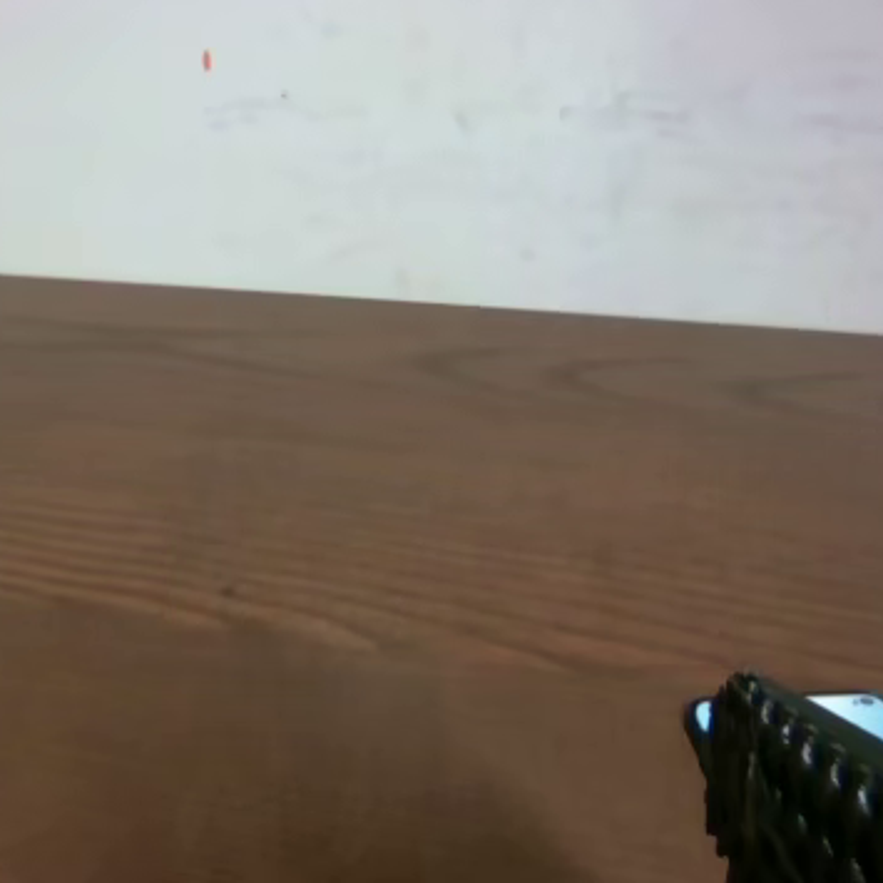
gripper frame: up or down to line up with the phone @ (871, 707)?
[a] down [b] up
a
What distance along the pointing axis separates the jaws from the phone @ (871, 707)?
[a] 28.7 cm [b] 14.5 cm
b
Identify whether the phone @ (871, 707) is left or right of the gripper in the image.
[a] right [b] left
a
